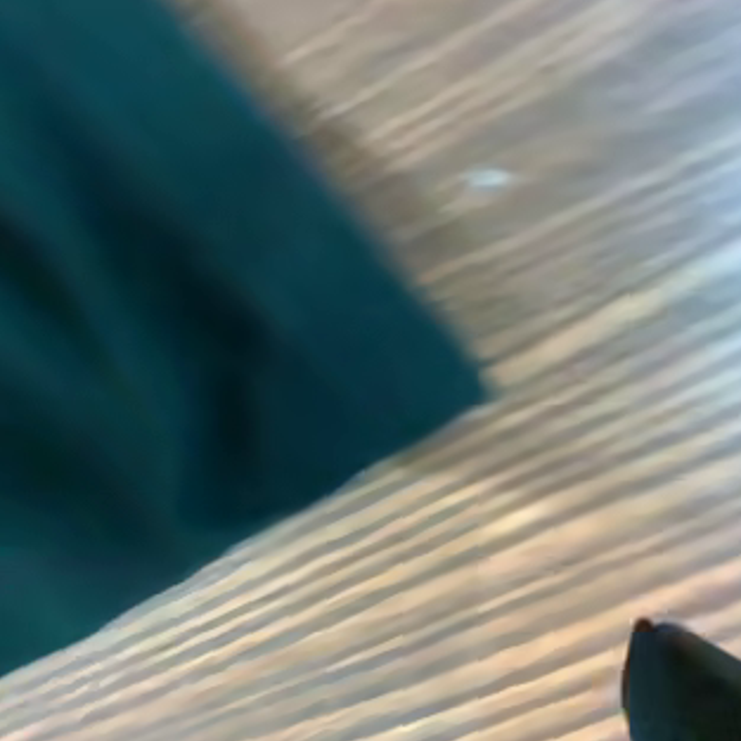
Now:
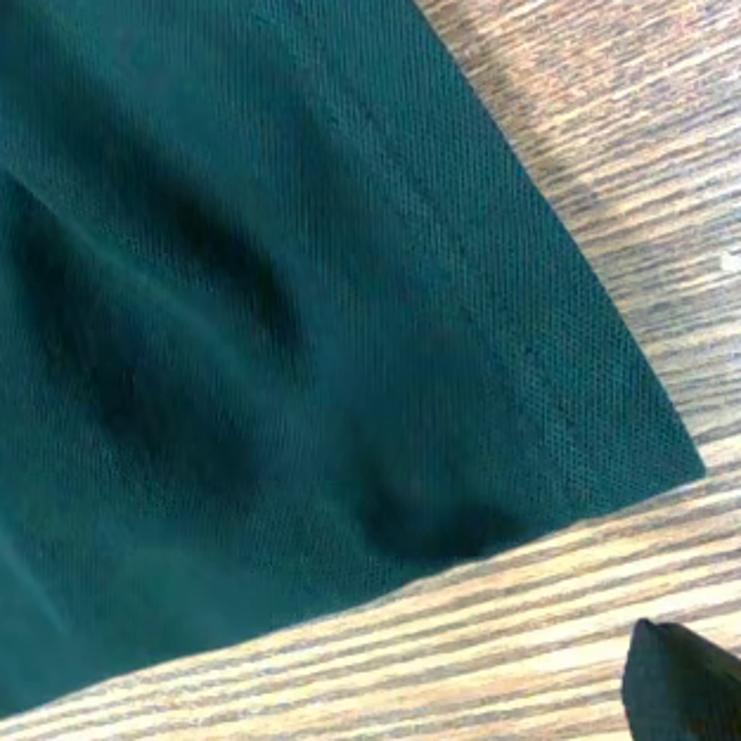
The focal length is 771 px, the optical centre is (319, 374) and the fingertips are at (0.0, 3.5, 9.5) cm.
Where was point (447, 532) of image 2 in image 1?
[271, 491]
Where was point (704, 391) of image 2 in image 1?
[490, 311]
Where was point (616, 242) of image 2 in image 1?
[379, 172]
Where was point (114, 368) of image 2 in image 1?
out of view
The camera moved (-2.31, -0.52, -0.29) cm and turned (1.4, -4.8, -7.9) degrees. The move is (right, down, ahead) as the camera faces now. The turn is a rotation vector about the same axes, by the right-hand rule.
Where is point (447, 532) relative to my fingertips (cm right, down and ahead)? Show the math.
In image 1: (271, 491)
Lens distortion: small
With the camera's turn undone = (271, 491) rotated by (-1.4, 4.8, 7.9) degrees = (318, 507)
Shift in x = 318 - 447 = -129 px
Pixels from centre = 318 - 319 = -1 px
Depth = (focal length * move right - pixels from centre * move ahead) / shift = (771 * (-2.31) - (-1) * (-0.29)) / (-129) = (-1781.01 - 0.29) / (-129) = -1781.3 / (-129) = 13.8 cm
Right of the camera = (x - centre x) * depth / focal length = (447 - 319) * 13.8 / 771 = 2.3 cm
Down from the camera = (y - centre y) * depth / focal length = (532 - 374) * 13.8 / 771 = 2.8 cm
From the fingertips = (right, down, depth) - fingertips = (2.3, 2.8, 13.8) - (0.0, 3.5, 9.5) = (2.3, -0.7, 4.3) cm
Between the fingers? no
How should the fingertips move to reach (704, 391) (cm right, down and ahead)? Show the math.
In image 1: (490, 311)
Lens distortion: small
With the camera's turn undone = (490, 311) rotated by (-1.4, 4.8, 7.9) degrees = (565, 358)
Shift in x = 565 - 704 = -139 px
Pixels from centre = 565 - 319 = 246 px
Depth = (focal length * move right - pixels from centre * move ahead) / shift = (771 * (-2.31) - 246 * (-0.29)) / (-139) = (-1781.01 - (-71.34)) / (-139) = -1709.67 / (-139) = 12.3 cm
Right of the camera = (x - centre x) * depth / focal length = (704 - 319) * 12.3 / 771 = 6.1 cm
Down from the camera = (y - centre y) * depth / focal length = (391 - 374) * 12.3 / 771 = 0.3 cm
From the fingertips = (right, down, depth) - fingertips = (6.1, 0.3, 12.3) - (0.0, 3.5, 9.5) = (6.1, -3.2, 2.8) cm
Between the fingers? no
